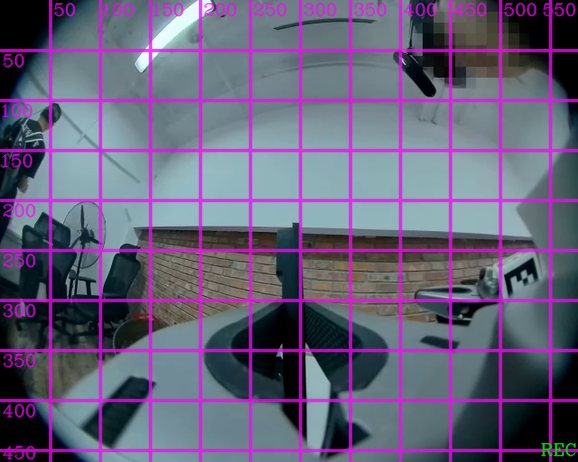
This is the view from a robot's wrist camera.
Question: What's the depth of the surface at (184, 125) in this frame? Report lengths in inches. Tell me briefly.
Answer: The depth is 62.1 inches.

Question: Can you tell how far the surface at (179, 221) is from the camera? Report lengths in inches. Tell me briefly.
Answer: That's 39.8 inches.

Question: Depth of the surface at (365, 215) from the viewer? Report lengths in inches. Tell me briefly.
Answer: It's roughly 26.1 inches from the lens.

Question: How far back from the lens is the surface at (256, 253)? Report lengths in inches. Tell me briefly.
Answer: Estimated at 34.5 inches.

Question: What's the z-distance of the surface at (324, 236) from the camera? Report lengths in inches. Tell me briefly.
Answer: It's about 32.0 inches away.

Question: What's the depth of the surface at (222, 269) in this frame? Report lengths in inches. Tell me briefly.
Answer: It's about 35.0 inches away.

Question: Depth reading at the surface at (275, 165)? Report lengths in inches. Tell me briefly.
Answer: Depth: 37.9 inches.

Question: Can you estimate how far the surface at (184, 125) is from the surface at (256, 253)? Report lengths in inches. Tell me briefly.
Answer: Around 99.9 inches, point to point.

